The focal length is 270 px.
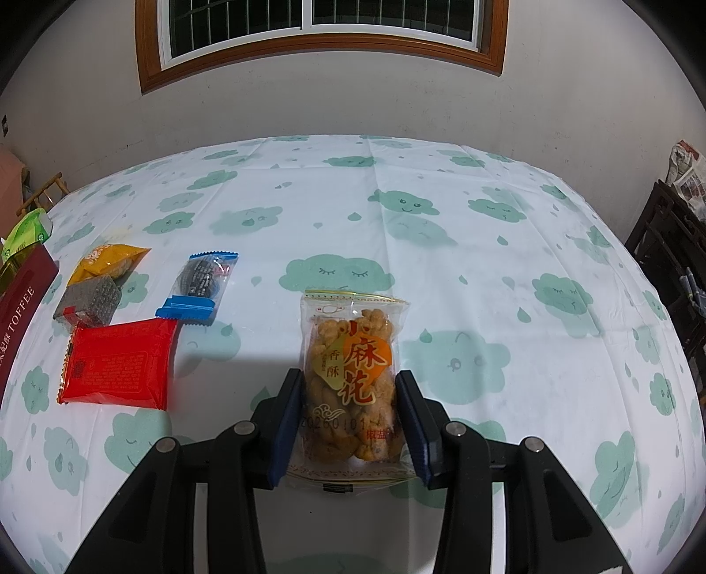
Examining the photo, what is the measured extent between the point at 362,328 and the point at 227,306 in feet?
0.30

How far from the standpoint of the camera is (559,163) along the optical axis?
35.47 inches

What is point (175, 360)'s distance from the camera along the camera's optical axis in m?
0.13

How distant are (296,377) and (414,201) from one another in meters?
0.21

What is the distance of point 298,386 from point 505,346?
121mm

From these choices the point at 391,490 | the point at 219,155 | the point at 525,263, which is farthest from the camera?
the point at 219,155

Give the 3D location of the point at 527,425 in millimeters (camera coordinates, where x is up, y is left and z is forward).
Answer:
(-64, -95, 110)

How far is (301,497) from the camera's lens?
0.09m

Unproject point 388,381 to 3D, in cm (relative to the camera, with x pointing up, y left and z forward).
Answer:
(-3.0, -1.6, 10.4)

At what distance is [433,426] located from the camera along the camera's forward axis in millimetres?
75

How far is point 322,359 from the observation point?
10.9 cm

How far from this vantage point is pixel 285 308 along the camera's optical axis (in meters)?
0.16

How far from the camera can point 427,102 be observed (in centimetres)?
81.3

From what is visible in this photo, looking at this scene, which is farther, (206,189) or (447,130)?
(447,130)

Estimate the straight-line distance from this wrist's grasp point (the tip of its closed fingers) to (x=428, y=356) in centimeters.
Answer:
4.4

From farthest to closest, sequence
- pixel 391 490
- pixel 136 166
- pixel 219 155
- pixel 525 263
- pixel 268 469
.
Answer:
pixel 136 166
pixel 219 155
pixel 525 263
pixel 391 490
pixel 268 469

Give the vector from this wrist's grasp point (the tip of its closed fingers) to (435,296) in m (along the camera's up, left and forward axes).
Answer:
(0.042, -0.055, 0.037)

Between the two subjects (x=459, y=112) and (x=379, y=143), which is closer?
(x=379, y=143)

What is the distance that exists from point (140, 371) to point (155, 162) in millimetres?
508

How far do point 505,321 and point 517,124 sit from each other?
1.22 m

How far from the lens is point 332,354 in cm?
11.0

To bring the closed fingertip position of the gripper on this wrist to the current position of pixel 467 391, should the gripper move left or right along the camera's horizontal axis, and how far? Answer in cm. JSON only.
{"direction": "right", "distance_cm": 6.1}

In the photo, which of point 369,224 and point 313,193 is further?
point 313,193

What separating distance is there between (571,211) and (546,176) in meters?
0.14

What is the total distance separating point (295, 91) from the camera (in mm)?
791

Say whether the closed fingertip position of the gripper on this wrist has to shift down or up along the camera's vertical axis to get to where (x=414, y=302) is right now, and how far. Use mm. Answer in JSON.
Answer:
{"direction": "up", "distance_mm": 38}

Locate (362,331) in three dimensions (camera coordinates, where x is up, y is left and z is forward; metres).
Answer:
(-0.011, -0.006, 0.116)
